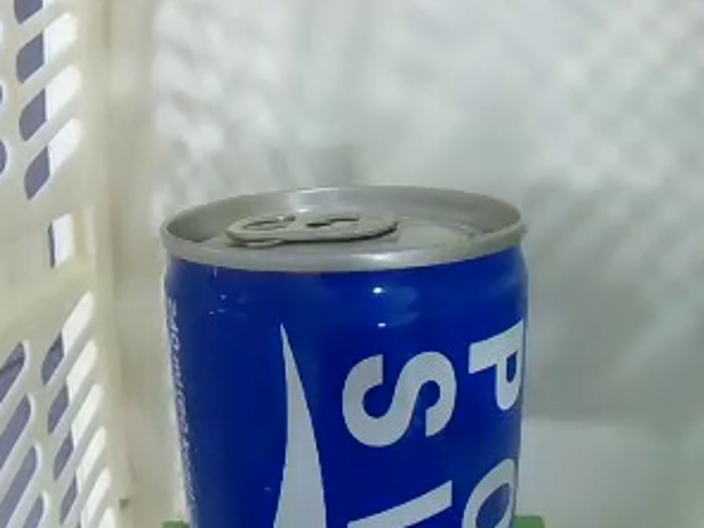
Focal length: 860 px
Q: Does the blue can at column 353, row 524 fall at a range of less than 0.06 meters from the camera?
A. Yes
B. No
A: B
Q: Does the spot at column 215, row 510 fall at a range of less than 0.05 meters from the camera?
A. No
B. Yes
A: A
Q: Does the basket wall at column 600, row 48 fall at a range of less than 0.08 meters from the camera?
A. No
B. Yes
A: A
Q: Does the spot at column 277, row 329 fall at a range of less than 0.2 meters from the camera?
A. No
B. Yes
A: B
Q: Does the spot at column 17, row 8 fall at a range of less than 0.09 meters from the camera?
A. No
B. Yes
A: A
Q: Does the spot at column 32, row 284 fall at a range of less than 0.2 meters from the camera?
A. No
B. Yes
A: B
